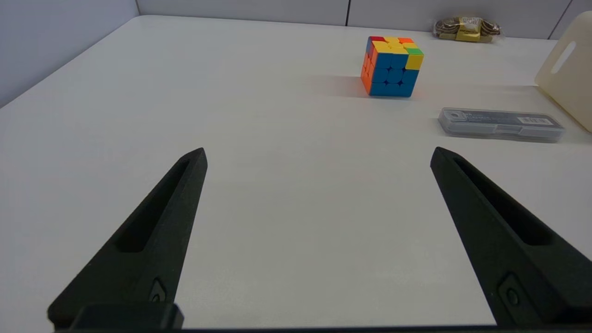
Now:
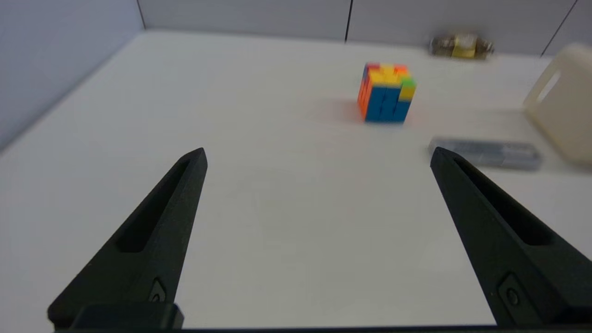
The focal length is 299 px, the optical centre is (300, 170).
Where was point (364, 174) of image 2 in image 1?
[371, 145]
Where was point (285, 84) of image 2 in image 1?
[284, 63]
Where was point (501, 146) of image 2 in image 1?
[516, 117]
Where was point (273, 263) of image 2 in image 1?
[272, 232]
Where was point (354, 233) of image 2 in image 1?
[362, 201]
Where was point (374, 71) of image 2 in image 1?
[378, 41]
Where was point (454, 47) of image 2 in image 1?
[458, 28]
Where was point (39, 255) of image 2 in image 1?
[9, 225]
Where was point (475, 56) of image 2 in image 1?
[481, 38]
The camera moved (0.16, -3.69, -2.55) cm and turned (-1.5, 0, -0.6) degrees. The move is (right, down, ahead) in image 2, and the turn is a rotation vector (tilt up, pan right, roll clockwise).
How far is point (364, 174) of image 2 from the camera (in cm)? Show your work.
Same point in image 1: (371, 145)
Lens distortion: small
Without the rotation = (371, 145) rotated by (1.5, 0, 0.6) degrees = (371, 138)
Parallax in y = 138 − 174 = -36 px
Pixels from centre = 138 − 170 = -32 px
Depth = (focal length × move down − pixels from centre × move ahead) ÷ parallax = (299 × (-3.69) − (-32) × (-2.55)) ÷ (-36) = (-1103.31 − 81.6) ÷ (-36) = -1184.91 ÷ (-36) = 32.9 cm
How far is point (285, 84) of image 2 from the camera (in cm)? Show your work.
Same point in image 1: (284, 63)
Lens distortion: small
Without the rotation = (284, 63) rotated by (1.5, 0, 0.6) degrees = (285, 54)
Parallax in y = 54 − 84 = -30 px
Pixels from centre = 54 − 170 = -116 px
Depth = (focal length × move down − pixels from centre × move ahead) ÷ parallax = (299 × (-3.69) − (-116) × (-2.55)) ÷ (-30) = (-1103.31 − 295.8) ÷ (-30) = -1399.11 ÷ (-30) = 46.6 cm
